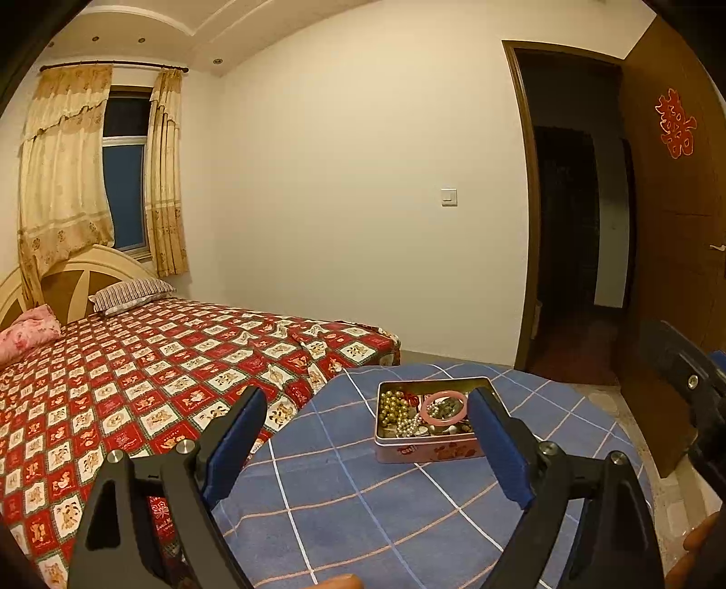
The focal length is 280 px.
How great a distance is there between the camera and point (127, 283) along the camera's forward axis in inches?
52.98

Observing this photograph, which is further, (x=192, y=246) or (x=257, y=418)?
(x=192, y=246)

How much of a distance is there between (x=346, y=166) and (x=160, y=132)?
1626 millimetres

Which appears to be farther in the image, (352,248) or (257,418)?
(352,248)

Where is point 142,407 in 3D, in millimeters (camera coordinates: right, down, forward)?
(-477, 203, 429)

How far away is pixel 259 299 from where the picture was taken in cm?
224.2

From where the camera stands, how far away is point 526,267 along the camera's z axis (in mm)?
1320

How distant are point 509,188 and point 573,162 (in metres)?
1.98

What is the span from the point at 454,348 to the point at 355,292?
726mm

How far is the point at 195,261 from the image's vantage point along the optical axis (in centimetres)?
210.6

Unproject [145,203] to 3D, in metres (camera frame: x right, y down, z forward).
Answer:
(-1.684, -0.836, 1.519)

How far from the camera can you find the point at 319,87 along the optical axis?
1.49m

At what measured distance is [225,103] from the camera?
1.87m

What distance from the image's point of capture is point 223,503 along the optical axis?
0.26 meters

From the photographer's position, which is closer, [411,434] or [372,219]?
[411,434]

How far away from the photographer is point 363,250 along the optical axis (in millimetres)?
1714

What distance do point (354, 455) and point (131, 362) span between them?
0.76 m
